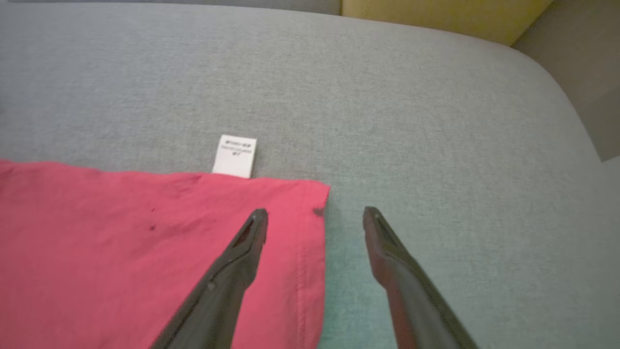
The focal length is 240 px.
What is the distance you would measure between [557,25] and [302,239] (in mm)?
543

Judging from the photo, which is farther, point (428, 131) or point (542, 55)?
point (542, 55)

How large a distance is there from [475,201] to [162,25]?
1.104 ft

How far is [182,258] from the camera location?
14.4 cm

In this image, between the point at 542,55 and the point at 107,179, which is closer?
the point at 107,179

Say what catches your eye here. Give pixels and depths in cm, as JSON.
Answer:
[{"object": "yellow cushion", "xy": [436, 20], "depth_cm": 36.5}, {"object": "small white label", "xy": [235, 156], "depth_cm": 18.1}, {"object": "garment", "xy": [145, 252], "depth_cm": 14.3}]

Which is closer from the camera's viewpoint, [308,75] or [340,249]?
[340,249]

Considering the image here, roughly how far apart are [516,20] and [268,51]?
1.363 feet

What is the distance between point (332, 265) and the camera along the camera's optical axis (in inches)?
6.42

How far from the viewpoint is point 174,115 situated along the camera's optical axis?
0.192m

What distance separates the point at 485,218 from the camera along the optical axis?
186mm

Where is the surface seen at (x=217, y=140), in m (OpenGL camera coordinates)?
(-0.072, 0.041, -0.186)

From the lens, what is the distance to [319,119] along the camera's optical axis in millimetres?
201

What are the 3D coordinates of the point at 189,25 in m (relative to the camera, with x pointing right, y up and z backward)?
(-0.123, 0.171, -0.238)

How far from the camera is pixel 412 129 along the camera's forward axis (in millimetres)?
208

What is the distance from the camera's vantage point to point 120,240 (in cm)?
14.3

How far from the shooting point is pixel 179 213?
0.153m

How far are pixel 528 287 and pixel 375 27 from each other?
0.944 ft
